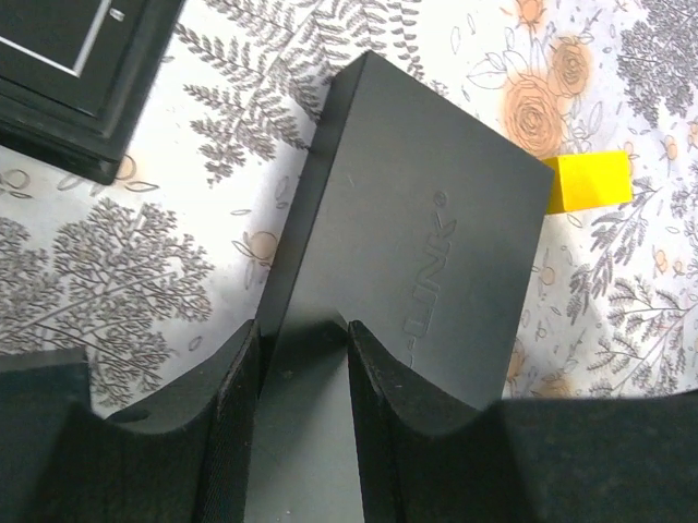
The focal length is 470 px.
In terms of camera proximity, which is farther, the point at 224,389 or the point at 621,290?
the point at 621,290

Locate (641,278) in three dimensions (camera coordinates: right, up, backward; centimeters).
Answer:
(16.8, -1.0, -28.1)

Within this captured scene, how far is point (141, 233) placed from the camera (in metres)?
0.14

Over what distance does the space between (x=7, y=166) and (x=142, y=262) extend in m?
0.05

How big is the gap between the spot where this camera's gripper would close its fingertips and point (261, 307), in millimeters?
20

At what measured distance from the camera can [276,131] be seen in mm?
167

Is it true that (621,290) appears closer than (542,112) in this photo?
No

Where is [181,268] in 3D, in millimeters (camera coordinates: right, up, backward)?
(-55, -2, -150)

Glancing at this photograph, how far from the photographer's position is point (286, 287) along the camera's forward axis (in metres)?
0.15

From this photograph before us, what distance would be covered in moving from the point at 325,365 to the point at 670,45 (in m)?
0.30

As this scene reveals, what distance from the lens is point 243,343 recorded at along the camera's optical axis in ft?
0.39

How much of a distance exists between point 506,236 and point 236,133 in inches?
4.27

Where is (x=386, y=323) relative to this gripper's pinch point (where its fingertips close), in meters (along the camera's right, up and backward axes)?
(0.026, 0.000, -0.009)

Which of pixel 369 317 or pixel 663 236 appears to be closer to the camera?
pixel 369 317

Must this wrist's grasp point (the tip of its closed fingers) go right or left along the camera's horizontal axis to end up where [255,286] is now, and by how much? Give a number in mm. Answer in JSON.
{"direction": "left", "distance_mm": 19}

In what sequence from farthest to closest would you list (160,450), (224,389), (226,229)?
(226,229), (224,389), (160,450)

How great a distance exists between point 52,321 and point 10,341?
1.2 centimetres

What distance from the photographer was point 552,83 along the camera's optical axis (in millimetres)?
243

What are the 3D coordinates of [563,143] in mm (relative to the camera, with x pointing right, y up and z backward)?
(108, 60, -247)

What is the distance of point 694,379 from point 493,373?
0.683 ft

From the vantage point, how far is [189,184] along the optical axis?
0.496ft

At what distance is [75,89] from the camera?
10.3 centimetres

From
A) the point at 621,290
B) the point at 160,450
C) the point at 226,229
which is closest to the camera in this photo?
the point at 160,450

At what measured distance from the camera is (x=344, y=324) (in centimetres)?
15.0

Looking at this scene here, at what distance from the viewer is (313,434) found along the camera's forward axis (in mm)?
145

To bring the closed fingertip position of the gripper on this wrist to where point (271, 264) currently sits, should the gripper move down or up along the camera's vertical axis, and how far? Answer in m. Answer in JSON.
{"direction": "up", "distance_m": 0.019}

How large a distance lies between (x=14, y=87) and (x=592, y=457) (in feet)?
0.40
